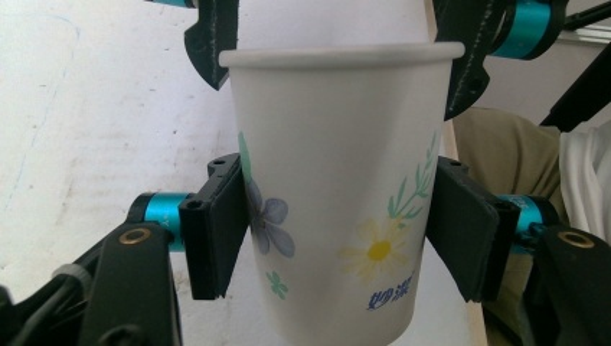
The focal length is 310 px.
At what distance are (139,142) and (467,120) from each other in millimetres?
320

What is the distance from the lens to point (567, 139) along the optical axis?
0.32 m

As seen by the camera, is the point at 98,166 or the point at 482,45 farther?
the point at 98,166

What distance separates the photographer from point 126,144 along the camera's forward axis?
0.748 ft

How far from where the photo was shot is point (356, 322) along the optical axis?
3.04 inches

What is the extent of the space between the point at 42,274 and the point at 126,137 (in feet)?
0.33

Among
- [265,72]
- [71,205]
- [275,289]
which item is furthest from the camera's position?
[71,205]

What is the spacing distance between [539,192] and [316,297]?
324 mm

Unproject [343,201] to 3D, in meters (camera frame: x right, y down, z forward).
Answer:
(0.008, 0.006, 0.064)

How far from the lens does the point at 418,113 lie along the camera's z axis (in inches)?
2.43

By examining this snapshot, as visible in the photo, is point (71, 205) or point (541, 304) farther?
point (71, 205)

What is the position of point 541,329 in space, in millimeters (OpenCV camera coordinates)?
(47, 31, 62)

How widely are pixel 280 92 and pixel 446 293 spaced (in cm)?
18.2

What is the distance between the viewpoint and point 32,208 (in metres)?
0.21

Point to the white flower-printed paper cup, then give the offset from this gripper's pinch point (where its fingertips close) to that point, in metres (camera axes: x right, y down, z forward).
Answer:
(339, 195), offset (-0.003, -0.003, -0.050)

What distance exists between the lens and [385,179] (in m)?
0.06

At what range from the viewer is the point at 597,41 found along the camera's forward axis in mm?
980

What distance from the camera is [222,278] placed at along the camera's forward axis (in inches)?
2.94
